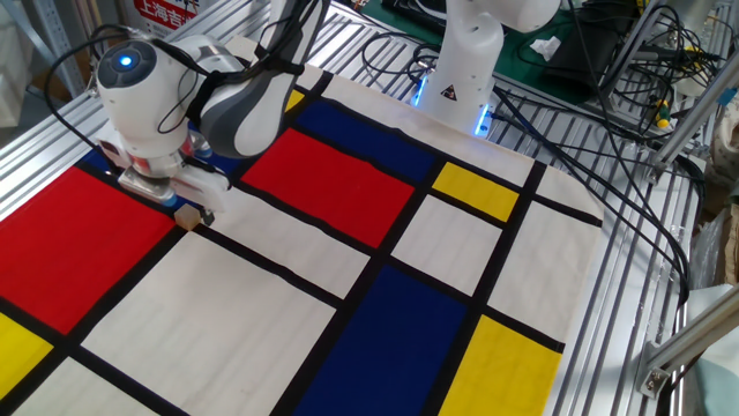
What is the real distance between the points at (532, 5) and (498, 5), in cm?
5.6
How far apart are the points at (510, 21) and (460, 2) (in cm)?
12.0
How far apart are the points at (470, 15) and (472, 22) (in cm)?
1.3
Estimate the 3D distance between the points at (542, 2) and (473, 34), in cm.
15.6
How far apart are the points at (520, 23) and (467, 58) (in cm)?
14.4
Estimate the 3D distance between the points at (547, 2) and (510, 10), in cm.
5.6
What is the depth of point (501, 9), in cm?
84.5
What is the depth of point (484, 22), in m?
0.957
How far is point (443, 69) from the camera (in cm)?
102.3
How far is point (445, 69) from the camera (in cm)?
102.0
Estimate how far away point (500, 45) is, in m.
0.977
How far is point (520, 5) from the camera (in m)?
0.819
